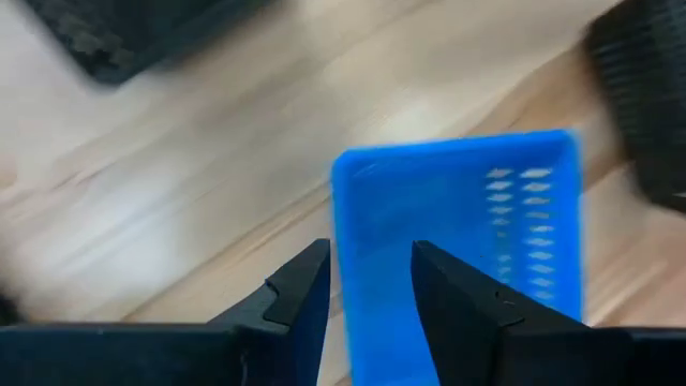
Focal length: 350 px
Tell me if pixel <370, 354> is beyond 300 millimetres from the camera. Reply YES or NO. NO
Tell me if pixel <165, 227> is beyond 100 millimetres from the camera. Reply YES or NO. YES
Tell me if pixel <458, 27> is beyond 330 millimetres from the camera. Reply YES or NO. NO
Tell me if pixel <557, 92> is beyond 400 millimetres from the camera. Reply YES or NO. NO
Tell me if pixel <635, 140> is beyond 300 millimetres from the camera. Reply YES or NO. NO
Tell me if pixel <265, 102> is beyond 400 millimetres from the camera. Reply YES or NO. NO
